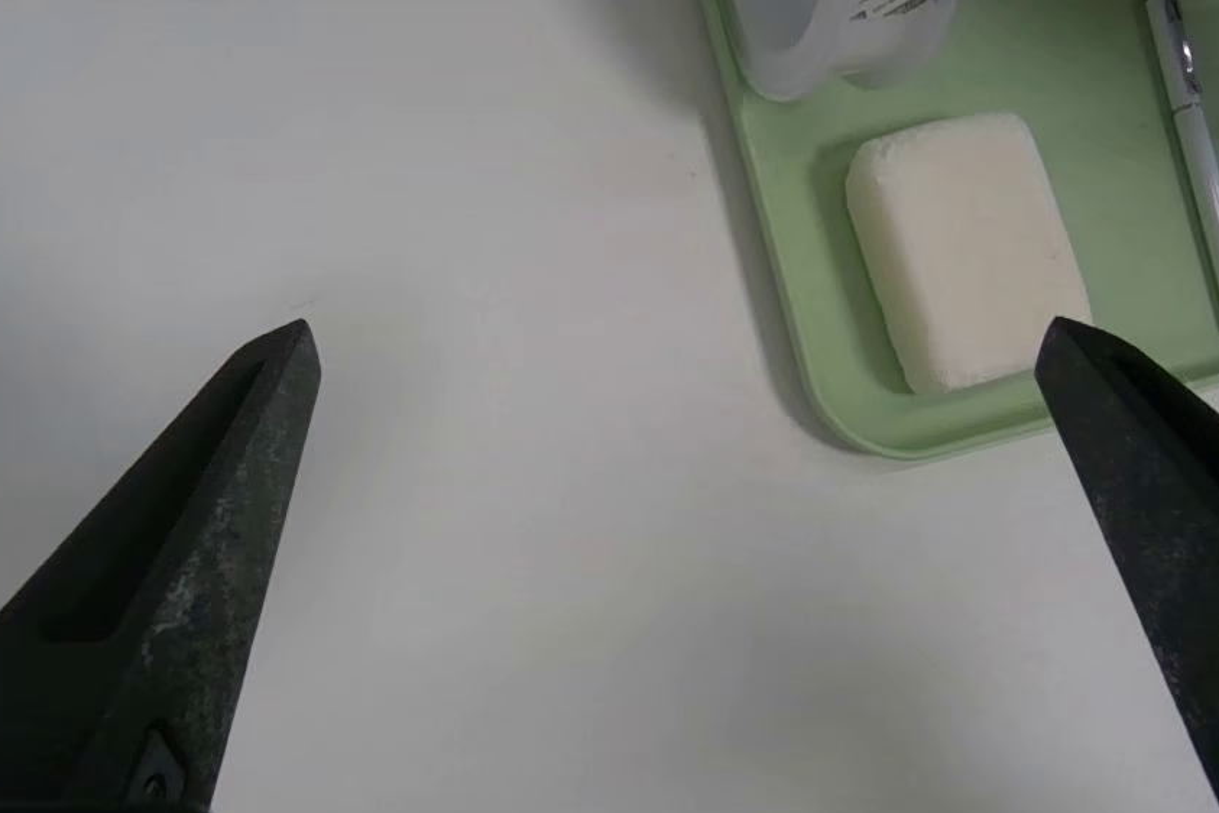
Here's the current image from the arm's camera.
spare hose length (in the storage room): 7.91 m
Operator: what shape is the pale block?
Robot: roughly square with rounded corners
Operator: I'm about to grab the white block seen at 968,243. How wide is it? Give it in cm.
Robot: I'd estimate 6.4 centimetres.
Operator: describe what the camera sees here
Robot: Two dark gripper fingers over a white surface, with a green tray at the upper right holding a pale block, a pen and a translucent plastic item.
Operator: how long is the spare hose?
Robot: 7.91 m
